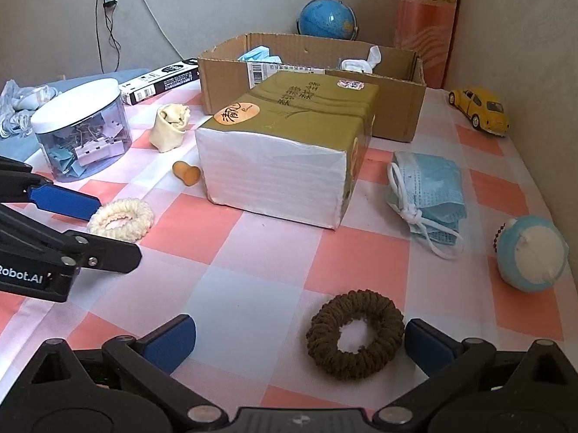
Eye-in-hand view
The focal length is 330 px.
What displacement of the brown scrunchie near (x=354, y=341), in camera-frame left/right, up/down and forward/back, would make it coincide with the blue face mask near (x=432, y=191)? Measure in cm. Round it. Count left and down and forward as positive. Answer in JSON. -> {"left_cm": -6, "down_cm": -8, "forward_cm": 4}
Which direction, right or left, gets the yellow toy car near (x=482, y=111) over to the brown scrunchie near (x=354, y=341)? Answer in JSON. -> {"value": "left"}
Which horizontal direction in the frame leads the blue-and-white ball near (x=532, y=254) to the open cardboard box near (x=308, y=41)? Answer in JSON. -> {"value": "left"}
Tell me if the blue face mask near (x=432, y=191) is up or down from the yellow toy car near (x=482, y=111) in this photo. Answer in JSON. -> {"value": "down"}
Is the yellow toy car near (x=482, y=111) supposed to come closer to the camera or go farther from the camera to get to the brown scrunchie near (x=354, y=341)? Answer in JSON. -> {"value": "closer"}
Compared with the blue face mask near (x=432, y=191), is the open cardboard box near (x=308, y=41) farther from the camera or closer to it? Answer in JSON. -> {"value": "farther"}
